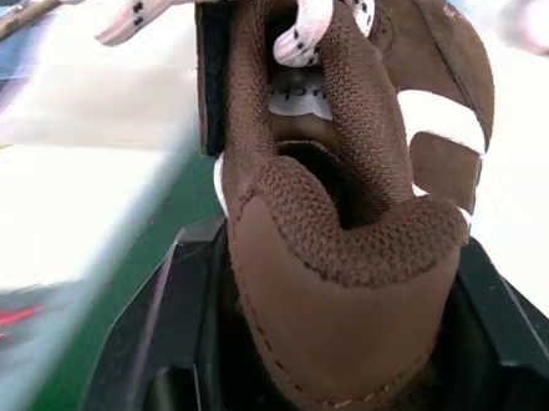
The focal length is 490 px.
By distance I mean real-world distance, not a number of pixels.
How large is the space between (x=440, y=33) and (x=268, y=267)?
7.3 centimetres

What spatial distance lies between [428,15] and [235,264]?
7.4cm

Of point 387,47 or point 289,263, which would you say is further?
point 387,47

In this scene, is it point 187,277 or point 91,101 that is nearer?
point 187,277

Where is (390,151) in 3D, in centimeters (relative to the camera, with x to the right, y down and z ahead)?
(1.6, -0.8, 7.0)

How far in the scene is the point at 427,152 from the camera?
92 millimetres

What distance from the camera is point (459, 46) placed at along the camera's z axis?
0.107 metres

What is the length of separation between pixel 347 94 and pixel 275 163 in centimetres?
1.8

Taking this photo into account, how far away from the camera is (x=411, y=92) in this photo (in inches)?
3.76

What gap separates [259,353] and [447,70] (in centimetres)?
7.2

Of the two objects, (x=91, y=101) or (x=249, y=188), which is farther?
(x=91, y=101)

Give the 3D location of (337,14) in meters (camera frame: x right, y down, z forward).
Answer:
(0.010, -0.030, 0.076)

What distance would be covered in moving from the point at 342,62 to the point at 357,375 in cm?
4.5

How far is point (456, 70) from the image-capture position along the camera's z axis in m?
0.104

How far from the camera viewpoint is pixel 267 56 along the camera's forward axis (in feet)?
0.257

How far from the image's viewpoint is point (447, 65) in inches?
4.06

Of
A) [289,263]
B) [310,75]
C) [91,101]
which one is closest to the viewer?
[289,263]

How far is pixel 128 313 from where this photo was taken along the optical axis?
0.216ft

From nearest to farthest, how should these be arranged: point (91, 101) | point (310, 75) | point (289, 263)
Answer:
1. point (289, 263)
2. point (310, 75)
3. point (91, 101)

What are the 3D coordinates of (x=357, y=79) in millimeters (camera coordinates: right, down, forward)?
(12, -19, 74)

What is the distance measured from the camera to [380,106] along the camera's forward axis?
7.3 centimetres

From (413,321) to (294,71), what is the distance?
4.3cm

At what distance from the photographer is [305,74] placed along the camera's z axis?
7.9cm
